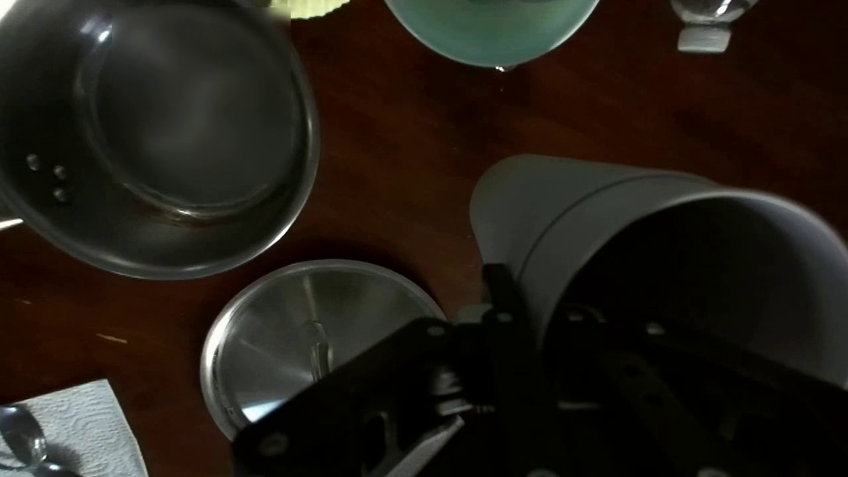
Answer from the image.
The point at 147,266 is 0.075 meters above the tabletop.
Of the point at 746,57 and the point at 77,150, the point at 746,57 is lower.
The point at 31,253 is 0.000 meters above the tabletop.
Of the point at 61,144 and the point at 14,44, the point at 61,144 is lower.
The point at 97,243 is 0.070 meters above the tabletop.
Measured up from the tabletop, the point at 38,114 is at 0.043 meters.
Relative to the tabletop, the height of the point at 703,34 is 0.018 meters.
